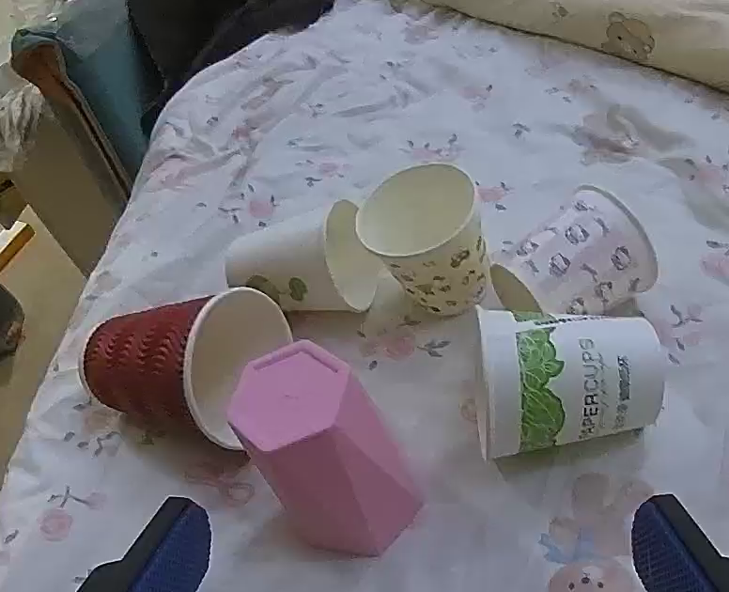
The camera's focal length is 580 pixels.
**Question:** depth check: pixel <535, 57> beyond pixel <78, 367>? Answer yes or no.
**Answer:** Yes

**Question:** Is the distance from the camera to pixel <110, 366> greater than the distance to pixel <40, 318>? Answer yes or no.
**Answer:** No

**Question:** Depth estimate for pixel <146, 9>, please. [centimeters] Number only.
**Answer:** 66.4

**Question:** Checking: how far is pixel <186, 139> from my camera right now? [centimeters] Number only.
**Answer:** 60.7

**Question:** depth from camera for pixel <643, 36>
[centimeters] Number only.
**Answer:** 44.7

